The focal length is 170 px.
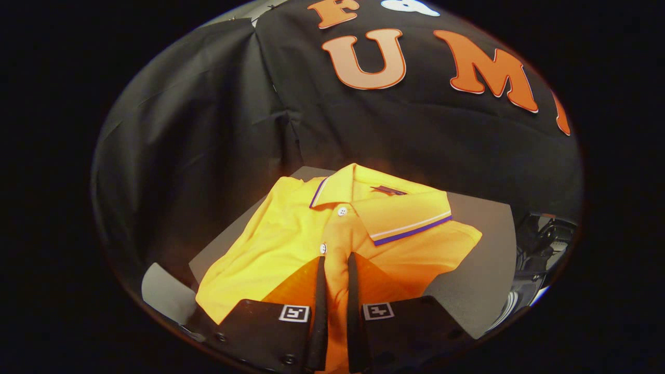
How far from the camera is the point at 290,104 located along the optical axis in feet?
2.159

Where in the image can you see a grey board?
(478,270)

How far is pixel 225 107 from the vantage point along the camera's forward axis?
0.429 m

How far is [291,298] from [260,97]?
76.2 cm

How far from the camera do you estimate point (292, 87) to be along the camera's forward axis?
594 millimetres

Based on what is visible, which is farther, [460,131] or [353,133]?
[353,133]

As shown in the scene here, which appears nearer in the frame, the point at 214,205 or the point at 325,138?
the point at 214,205

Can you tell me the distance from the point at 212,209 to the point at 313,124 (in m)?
0.605

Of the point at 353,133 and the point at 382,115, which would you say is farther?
the point at 353,133

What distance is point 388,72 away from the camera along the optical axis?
422mm

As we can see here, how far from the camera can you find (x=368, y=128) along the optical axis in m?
0.637

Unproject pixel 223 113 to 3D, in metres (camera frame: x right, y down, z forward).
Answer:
(-0.408, -0.312, 0.432)

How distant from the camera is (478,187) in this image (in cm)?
51.9

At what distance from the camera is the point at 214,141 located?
1.446ft

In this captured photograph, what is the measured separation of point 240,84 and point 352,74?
17.51 inches

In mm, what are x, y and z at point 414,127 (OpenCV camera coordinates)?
(286, -265, 534)

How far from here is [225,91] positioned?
398mm

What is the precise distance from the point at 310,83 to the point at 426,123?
516mm
